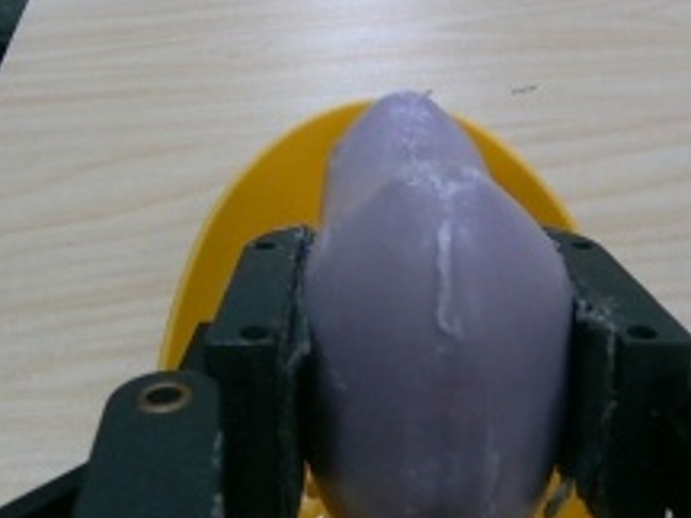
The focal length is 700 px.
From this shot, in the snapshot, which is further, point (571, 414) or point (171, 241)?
point (171, 241)

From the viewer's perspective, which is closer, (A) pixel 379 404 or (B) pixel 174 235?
(A) pixel 379 404

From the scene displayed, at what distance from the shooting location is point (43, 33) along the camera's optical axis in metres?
0.271

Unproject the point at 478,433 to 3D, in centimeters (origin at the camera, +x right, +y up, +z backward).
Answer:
(1.4, -1.8, -7.3)

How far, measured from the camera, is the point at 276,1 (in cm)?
27.7

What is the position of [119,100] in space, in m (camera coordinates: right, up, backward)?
(-0.079, 0.056, -0.244)

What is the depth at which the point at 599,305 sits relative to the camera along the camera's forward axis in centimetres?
8.2

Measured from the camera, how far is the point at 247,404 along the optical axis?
76 millimetres

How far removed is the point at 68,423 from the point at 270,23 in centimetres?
16.8

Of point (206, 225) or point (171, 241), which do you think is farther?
point (171, 241)

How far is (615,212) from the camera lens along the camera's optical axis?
0.204 meters

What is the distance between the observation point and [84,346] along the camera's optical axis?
0.608 feet

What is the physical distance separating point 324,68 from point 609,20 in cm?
11.2

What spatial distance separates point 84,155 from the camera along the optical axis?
229 mm

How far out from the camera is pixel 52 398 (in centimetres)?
17.7

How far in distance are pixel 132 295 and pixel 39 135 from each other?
8.0 cm

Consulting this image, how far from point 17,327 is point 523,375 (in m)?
0.157
